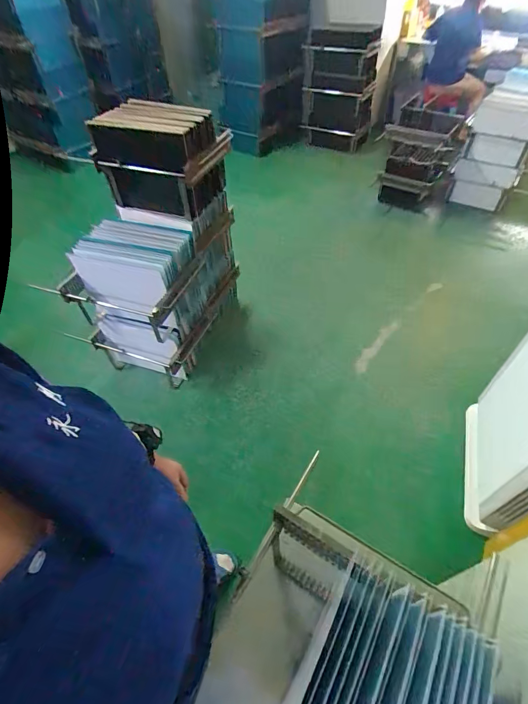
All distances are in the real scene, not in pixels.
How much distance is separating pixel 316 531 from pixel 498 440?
1300 mm

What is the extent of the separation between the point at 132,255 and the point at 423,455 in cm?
161.3

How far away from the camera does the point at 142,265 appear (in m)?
1.471

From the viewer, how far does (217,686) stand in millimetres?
738

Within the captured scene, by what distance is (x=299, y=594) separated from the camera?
82.4 cm

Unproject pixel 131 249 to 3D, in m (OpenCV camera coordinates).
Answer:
(-0.553, -0.430, 1.514)

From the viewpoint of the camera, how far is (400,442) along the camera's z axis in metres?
1.831

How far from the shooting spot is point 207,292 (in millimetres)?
1917

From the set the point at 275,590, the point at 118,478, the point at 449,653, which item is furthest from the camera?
the point at 275,590

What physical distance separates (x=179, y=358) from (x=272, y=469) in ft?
2.162

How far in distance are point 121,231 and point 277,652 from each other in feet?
5.415

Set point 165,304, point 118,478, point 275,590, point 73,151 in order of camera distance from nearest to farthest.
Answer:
1. point 118,478
2. point 275,590
3. point 165,304
4. point 73,151

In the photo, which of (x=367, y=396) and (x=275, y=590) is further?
(x=367, y=396)

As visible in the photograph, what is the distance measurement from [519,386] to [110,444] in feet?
6.055

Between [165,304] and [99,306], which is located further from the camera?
[99,306]

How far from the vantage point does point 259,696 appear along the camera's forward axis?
0.728 m

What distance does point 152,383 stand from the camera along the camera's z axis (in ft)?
6.102

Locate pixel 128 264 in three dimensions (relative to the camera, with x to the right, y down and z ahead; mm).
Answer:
(-555, -358, 1485)

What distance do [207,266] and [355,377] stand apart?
0.966 meters

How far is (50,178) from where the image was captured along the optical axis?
5.689 ft

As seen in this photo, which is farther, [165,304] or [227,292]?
[227,292]

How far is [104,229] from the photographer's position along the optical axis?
169.6cm

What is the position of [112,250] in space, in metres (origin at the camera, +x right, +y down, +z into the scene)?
(-0.632, -0.422, 1.506)
